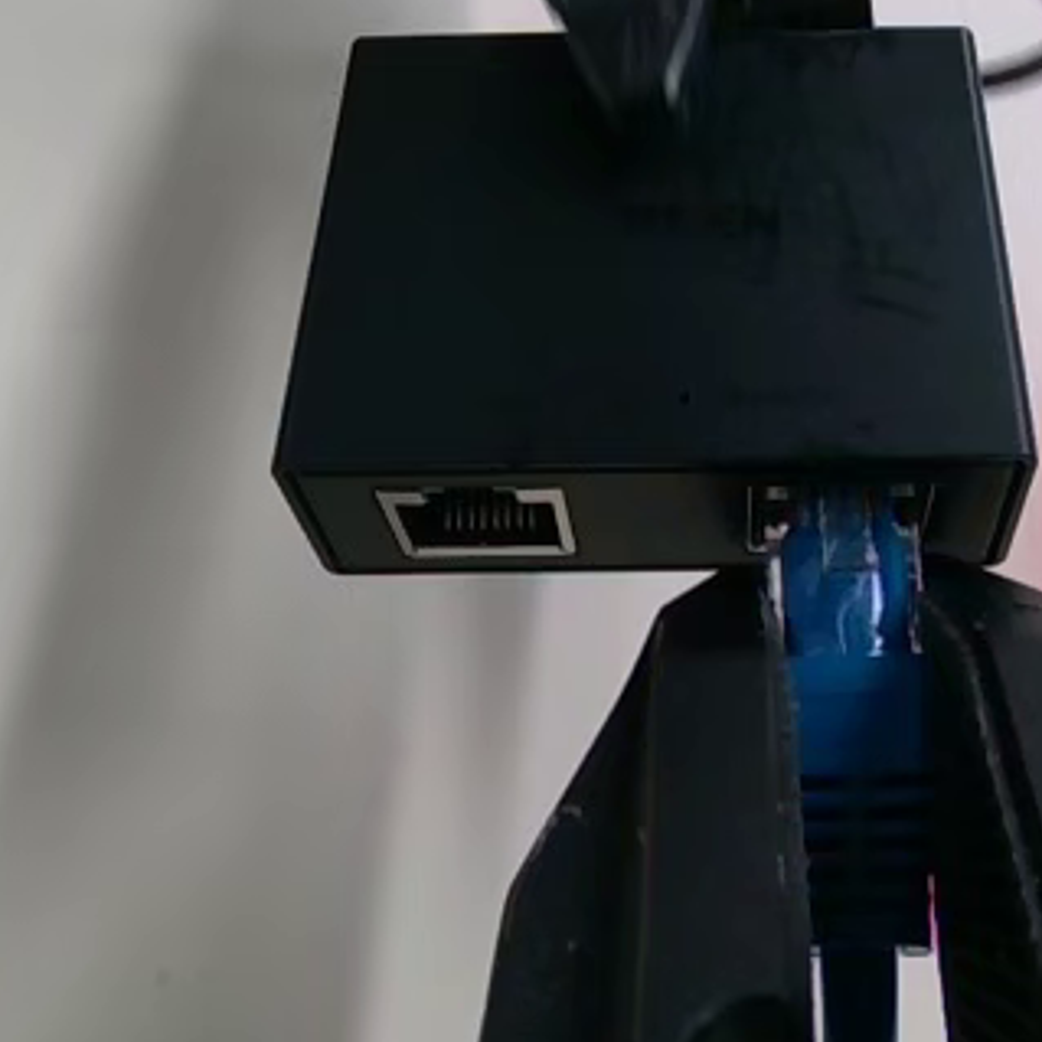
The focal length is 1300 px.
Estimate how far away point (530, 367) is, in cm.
10.6
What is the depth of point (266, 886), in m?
0.18
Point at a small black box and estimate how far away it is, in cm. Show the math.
Location: (583, 338)
Opposite edges: (306, 306), (1011, 295)
Size in the image = √((1011 - 306)² + (306 - 295)²) = 705 px
Actual size ≈ 6.0 cm
Depth = focal length · actual size / size in the image = 1300 · 6.0 / 705 = 11.1 cm
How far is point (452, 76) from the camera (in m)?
0.12
